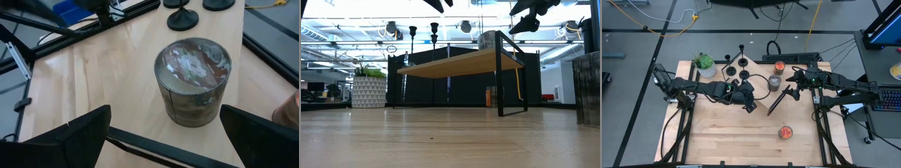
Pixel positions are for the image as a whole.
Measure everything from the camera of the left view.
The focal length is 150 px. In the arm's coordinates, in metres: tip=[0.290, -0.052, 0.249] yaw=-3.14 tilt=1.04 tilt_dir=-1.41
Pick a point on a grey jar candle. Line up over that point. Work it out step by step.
Grey jar candle: at (194, 80)
Where the gripper would land: (180, 149)
Offset right in the image ~ 0.027 m
Offset up in the image ~ 0.037 m
Image right, in the arm's axes = (cos(yaw), sin(yaw)) = (cos(-3.14), sin(-3.14)) = (-1.000, -0.002)
Image up, in the arm's axes = (-sin(yaw), cos(yaw)) = (0.002, -1.000)
Move = offset right * image right + offset up * image up = 0.027 * (-1.000, -0.002) + 0.037 * (0.002, -1.000) = (-0.027, -0.037) m
Target = tip + move = (0.290, -0.052) + (-0.027, -0.037) = (0.263, -0.089) m
Length of the move = sqrt((-0.027)**2 + (-0.037)**2) = 0.046 m
Already lined up (within 0.02 m)? 0.046 >= 0.02, so no
